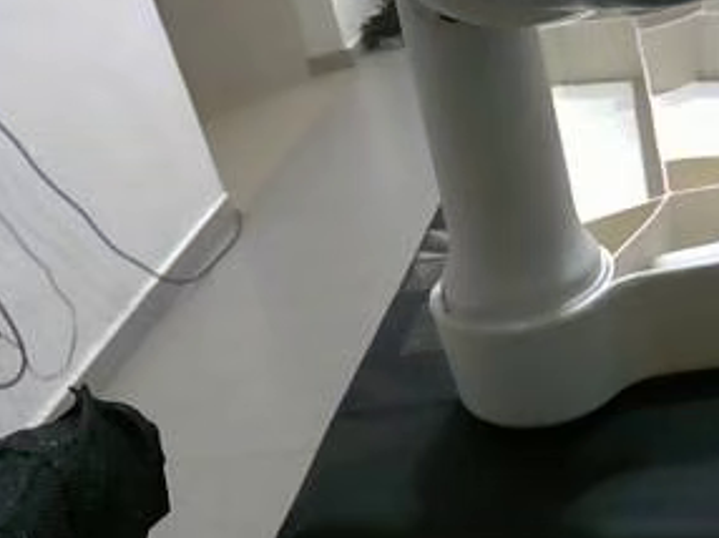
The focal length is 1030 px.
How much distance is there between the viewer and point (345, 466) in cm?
27.4

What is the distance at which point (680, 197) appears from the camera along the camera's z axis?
0.29m

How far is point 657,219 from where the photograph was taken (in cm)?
28.2

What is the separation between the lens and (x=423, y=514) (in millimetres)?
247

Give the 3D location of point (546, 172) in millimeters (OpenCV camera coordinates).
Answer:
(45, -24, 247)

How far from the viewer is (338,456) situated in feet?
0.92

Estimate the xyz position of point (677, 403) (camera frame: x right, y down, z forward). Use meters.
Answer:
(0.081, 0.034, 0.257)

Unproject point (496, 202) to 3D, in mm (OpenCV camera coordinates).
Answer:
(33, -16, 246)

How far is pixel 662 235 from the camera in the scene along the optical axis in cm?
28.3

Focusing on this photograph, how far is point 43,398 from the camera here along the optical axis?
1.64m

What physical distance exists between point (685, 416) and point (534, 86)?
9.0cm

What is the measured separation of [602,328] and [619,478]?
39 mm

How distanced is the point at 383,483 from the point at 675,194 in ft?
0.39

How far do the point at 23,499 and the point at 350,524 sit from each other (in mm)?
182

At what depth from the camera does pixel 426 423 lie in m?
0.28

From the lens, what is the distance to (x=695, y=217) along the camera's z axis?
288 mm

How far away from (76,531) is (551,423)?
0.19 meters
